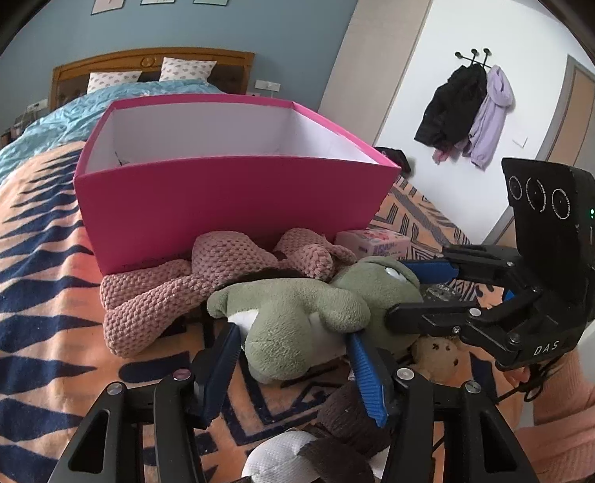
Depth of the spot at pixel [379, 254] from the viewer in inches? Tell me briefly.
Depth: 9.0 in.

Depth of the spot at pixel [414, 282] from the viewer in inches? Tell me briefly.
Maybe 5.3 in.

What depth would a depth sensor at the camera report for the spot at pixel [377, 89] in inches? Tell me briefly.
Depth: 64.2 in.

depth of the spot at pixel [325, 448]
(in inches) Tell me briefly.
The spot at pixel [325, 448] sits about 3.0 in away.

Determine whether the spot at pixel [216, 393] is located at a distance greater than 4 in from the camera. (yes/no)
No

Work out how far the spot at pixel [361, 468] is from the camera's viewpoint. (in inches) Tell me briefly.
Maybe 2.5 in.

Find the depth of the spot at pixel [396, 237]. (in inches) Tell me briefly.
It's roughly 9.6 in from the lens.

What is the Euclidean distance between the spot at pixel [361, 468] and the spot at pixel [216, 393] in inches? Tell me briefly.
Just about 2.7 in.

